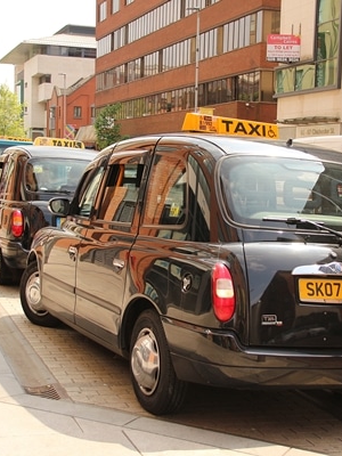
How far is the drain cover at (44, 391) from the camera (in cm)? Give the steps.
Edge pixels: (23, 387), (58, 393)
Real size ≈ 24.9 cm
Apparent size = √((58 - 23)² + (393 - 387)²) = 36 px
Focal length ≈ 700 px
Depth = focal length · real size / apparent size = 700 · 24.9 / 36 = 484.2 cm
